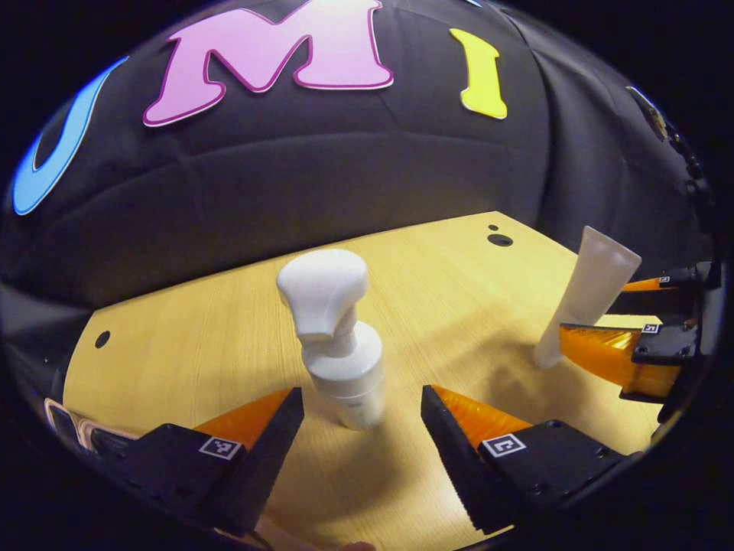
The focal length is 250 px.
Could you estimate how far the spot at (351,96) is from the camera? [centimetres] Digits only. 24.8
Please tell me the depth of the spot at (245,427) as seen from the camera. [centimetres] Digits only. 8.1
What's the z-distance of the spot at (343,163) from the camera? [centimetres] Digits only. 31.8
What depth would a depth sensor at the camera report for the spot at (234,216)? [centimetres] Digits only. 31.0
